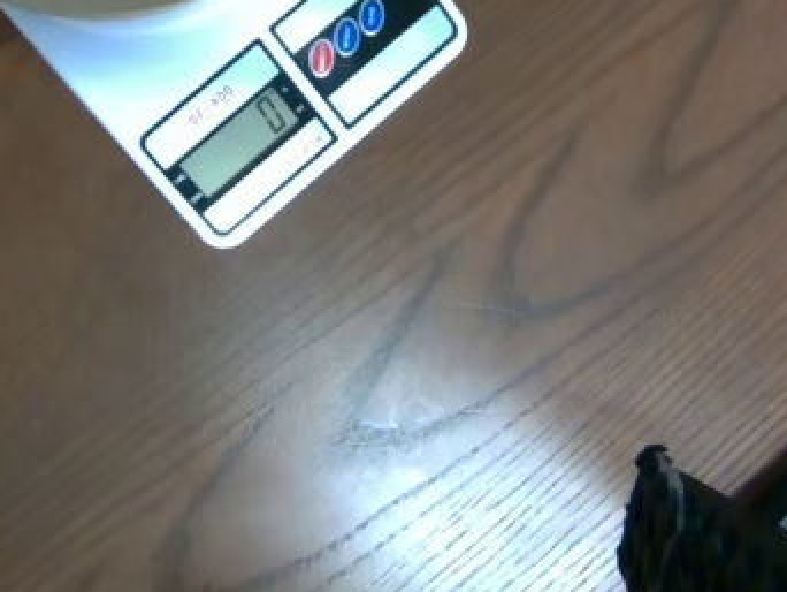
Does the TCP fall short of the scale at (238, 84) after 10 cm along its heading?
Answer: yep
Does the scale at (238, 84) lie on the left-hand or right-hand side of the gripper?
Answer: left
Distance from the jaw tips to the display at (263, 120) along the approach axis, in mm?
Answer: 241 mm
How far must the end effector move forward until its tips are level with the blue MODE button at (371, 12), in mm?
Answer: 264 mm
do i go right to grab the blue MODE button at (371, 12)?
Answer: yep
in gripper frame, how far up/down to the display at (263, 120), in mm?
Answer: 22 mm down
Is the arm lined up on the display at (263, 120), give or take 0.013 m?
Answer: nope
